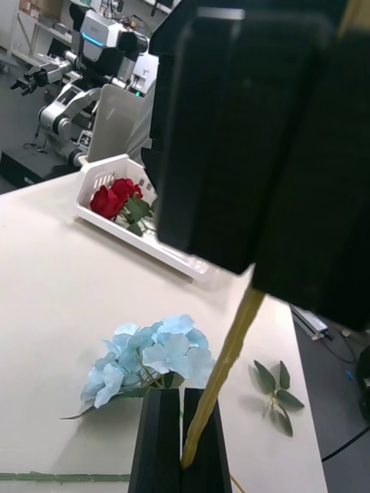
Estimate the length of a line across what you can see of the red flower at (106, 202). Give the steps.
Physical size ≈ 6.5 cm
Edges: (94, 196), (119, 210)
Apparent size = √((119 - 94)² + (210 - 196)²) = 29 px
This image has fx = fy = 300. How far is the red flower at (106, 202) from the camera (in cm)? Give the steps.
Depth = focal length · physical size / apparent size = 300 · 6.5 / 29 = 67.2 cm
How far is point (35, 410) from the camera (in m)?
0.329
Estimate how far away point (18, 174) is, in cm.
210.4
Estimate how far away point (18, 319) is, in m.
0.411
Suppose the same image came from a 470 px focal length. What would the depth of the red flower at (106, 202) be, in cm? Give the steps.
Depth = focal length · physical size / apparent size = 470 · 6.5 / 29 = 105.3 cm
